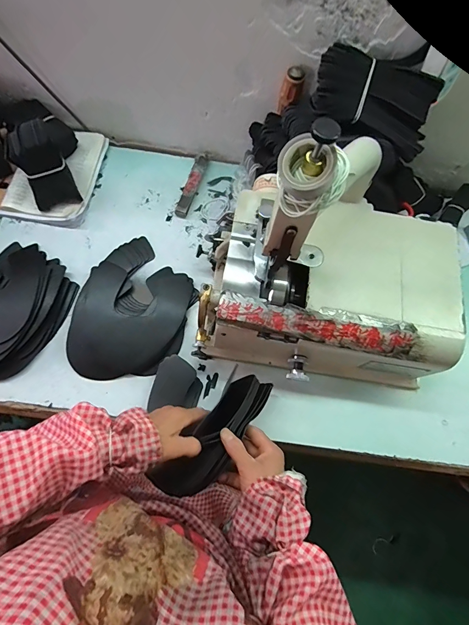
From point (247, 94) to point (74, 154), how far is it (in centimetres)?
36.3

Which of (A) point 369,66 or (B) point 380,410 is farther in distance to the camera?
(B) point 380,410

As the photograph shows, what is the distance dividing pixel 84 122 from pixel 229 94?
1.000ft

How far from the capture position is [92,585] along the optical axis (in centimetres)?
25.9

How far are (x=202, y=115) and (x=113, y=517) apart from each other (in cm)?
63.0

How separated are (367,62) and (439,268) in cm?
30.0

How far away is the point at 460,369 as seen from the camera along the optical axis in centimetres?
57.5

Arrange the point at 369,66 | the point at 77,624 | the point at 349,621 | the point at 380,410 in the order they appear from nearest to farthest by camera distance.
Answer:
the point at 77,624, the point at 349,621, the point at 369,66, the point at 380,410

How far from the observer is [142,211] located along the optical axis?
0.652 metres

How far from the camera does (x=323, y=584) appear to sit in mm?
318

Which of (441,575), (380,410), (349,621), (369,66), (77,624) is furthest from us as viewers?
(441,575)

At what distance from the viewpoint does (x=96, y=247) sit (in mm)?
617

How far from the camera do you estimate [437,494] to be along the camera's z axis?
1143 mm

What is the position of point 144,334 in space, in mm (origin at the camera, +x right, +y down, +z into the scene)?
(-153, 38, 564)

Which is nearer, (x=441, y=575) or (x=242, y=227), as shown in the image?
(x=242, y=227)

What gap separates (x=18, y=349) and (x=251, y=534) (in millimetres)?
443

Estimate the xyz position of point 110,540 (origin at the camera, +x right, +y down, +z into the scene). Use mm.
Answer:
(-114, 209, 304)

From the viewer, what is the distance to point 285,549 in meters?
0.343

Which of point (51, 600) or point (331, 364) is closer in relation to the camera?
point (51, 600)

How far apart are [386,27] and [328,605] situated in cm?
68.5

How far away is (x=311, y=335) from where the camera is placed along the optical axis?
1.493 ft

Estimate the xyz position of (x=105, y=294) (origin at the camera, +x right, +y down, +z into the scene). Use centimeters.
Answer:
(-22.2, -3.2, 57.0)

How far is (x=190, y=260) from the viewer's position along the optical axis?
0.623 m
